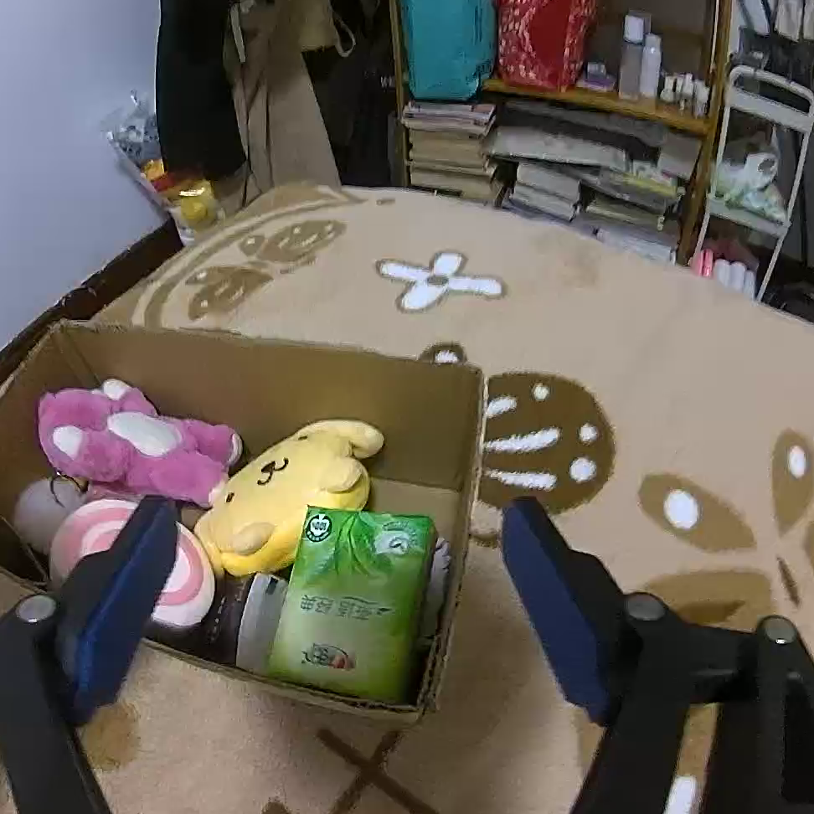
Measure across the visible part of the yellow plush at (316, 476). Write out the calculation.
Real size ≈ 10.5 cm
Edge pixels: (211, 559), (377, 429)
Apparent size = √((377 − 211)² + (559 − 429)²) = 211 px
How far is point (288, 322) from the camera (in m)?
0.419
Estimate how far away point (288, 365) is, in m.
0.249
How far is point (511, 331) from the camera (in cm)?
38.3
